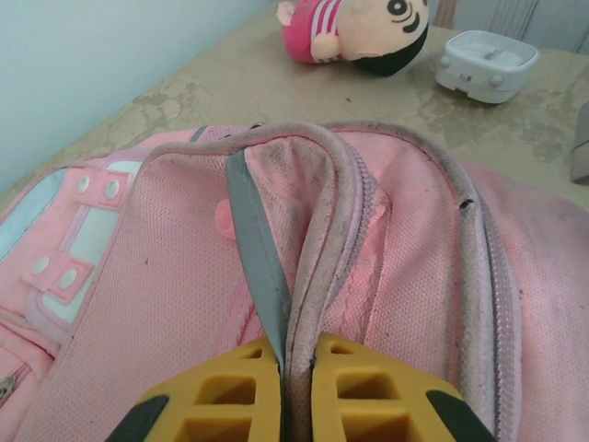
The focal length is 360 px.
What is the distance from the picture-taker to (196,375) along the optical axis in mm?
70

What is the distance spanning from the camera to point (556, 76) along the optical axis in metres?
0.430

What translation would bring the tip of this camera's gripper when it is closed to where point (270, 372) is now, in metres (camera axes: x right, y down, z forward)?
(-0.006, -0.005, -0.023)

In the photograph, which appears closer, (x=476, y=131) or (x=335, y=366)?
(x=335, y=366)

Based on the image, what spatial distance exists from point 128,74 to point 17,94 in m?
0.134

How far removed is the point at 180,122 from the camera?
436mm

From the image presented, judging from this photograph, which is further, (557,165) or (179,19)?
(179,19)

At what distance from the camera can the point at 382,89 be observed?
44.2 cm

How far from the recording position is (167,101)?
46.5 cm

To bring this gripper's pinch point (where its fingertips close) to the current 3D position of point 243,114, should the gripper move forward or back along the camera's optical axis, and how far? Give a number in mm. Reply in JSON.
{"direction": "forward", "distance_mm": 342}

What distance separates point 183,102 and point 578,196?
0.439 metres

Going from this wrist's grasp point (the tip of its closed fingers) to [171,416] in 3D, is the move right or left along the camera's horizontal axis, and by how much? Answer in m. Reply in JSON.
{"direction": "left", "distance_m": 0.021}

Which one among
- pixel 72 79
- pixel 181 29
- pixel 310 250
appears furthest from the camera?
pixel 181 29

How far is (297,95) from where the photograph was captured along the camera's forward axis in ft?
1.479

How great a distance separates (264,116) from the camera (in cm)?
42.9

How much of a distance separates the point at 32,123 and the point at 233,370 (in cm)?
46.3

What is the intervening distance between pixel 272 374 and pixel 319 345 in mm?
16

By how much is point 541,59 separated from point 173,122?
1.546 ft

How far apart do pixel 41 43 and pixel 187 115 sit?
16.7 cm

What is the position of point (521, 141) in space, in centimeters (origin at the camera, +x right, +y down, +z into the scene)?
(23.7, -8.2, 36.8)

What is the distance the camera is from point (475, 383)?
0.287 ft

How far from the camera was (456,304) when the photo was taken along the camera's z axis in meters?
0.100

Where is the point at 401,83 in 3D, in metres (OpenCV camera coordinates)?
(0.137, -0.171, 0.447)

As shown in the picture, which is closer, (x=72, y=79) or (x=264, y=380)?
(x=264, y=380)

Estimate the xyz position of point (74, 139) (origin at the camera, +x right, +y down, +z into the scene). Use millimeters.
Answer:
(-271, -101, 446)

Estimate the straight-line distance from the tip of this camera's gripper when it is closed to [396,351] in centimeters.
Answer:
2.9

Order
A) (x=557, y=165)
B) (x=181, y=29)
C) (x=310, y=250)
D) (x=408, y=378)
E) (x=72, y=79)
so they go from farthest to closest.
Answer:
(x=181, y=29) → (x=72, y=79) → (x=557, y=165) → (x=310, y=250) → (x=408, y=378)
